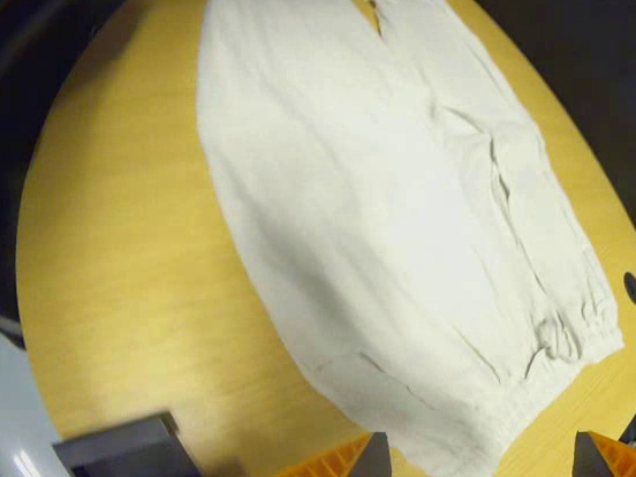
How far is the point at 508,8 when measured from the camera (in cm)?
56.6

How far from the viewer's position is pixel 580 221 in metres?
0.360

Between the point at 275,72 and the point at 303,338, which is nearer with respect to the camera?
the point at 303,338

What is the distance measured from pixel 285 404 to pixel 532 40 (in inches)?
29.99

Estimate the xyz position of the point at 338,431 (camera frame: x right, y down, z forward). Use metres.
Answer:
(0.002, 0.118, 0.179)

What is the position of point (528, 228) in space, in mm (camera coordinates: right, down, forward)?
(196, -14, 307)

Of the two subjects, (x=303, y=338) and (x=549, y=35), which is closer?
(x=303, y=338)

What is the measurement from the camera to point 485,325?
0.235m

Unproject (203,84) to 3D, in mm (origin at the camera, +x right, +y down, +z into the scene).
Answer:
(-107, -136, 265)

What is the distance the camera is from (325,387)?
0.628 ft

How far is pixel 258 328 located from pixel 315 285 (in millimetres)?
45

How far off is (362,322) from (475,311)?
8.9 centimetres

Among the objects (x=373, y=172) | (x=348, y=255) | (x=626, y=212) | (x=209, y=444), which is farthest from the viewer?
(x=626, y=212)

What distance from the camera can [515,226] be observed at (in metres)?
0.302

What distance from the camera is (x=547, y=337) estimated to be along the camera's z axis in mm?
240

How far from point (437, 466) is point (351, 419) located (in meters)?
0.064

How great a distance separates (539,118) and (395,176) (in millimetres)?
350

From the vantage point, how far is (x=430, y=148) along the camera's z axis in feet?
1.007

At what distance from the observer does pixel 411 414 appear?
7.55 inches

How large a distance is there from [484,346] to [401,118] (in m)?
0.235

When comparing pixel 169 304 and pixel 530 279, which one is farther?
pixel 530 279

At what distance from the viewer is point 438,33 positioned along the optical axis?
0.438 meters

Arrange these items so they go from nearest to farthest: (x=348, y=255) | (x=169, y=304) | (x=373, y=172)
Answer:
(x=169, y=304)
(x=348, y=255)
(x=373, y=172)
